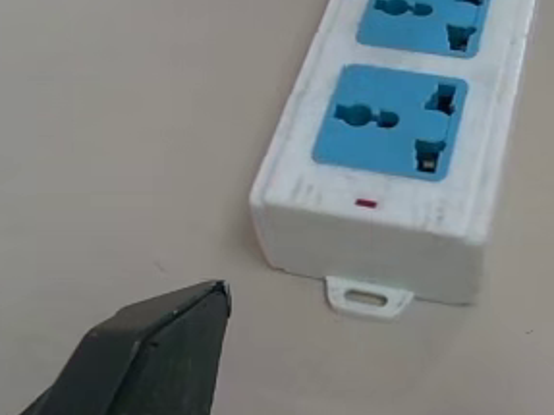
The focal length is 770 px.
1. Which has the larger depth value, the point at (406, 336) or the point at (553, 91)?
the point at (553, 91)
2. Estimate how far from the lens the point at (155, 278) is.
around 21.0 centimetres
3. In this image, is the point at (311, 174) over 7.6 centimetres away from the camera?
yes
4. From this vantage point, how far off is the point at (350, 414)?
around 17.9 centimetres
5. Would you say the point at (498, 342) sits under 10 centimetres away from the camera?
no
